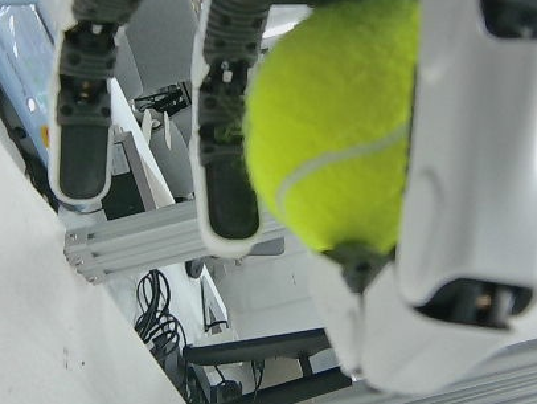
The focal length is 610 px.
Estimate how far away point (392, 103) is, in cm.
10.7
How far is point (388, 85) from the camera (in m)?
0.11
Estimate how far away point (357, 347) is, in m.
0.10
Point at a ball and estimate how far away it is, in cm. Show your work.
Location: (336, 125)
Edge pixels: (315, 249), (338, 2)
Apparent span = √((338 − 315)² + (249 − 2)²) = 248 px
True span ≈ 4.6 cm
Distance from the camera = focal length × true span ÷ apparent span = 610 × 4.6 ÷ 248 = 11.3 cm
